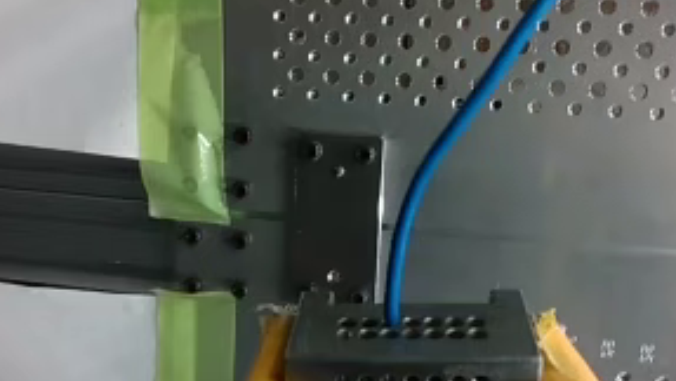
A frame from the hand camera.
1. What's the distance to the spot at 465,3 from the camera position, in inches?
14.4 inches
2. What's the distance to the spot at 109,45 from the camera position, in inches?
16.6 inches
3. What's the distance to the spot at 241,172 from the camera position, in inches?
16.2 inches
4. What's the distance to the spot at 236,52 from the camera position, in inches?
15.9 inches
